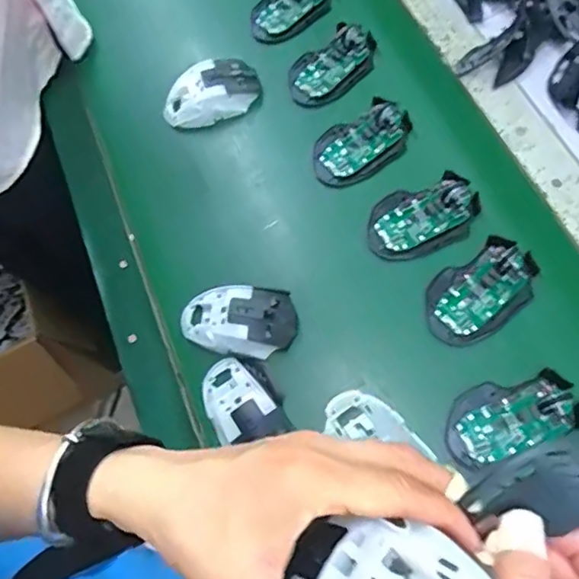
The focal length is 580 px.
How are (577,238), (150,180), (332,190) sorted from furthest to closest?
(150,180), (332,190), (577,238)

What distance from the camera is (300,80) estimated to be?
26.57 inches

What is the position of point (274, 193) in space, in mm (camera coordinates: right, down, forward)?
(-16, -104, 633)

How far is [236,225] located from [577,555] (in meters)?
0.466

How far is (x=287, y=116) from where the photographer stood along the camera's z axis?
667 mm

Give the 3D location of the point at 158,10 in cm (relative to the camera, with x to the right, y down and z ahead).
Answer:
(-17.5, -37.4, 77.9)

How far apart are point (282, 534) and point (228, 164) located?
505 millimetres

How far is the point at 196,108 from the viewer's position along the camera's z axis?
0.669 metres

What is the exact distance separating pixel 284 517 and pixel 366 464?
4.4cm

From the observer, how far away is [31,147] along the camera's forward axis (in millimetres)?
685

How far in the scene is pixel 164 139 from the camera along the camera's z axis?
2.282 ft

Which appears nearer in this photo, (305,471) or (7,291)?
(305,471)

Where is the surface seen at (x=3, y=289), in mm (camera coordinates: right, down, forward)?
(-581, 1, 1182)

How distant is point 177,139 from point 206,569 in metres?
0.555

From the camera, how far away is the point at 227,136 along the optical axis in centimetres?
68.0

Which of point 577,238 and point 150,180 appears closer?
point 577,238

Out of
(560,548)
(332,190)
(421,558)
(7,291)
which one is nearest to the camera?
(421,558)

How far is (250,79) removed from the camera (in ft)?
2.234

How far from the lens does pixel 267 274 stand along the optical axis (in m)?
0.610

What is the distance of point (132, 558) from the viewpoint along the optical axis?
1.374 ft

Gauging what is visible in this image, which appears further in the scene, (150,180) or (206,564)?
(150,180)

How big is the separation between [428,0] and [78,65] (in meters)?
0.445
